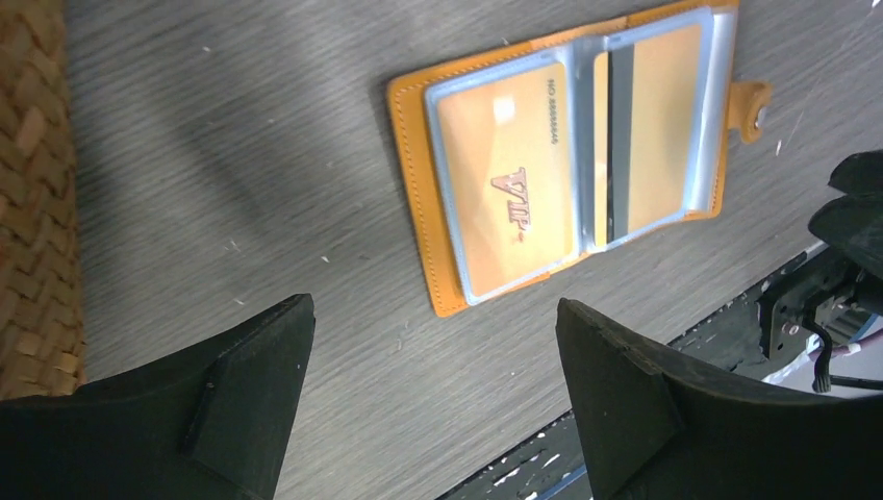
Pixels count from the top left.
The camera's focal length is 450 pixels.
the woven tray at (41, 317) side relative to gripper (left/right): left
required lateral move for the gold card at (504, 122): right
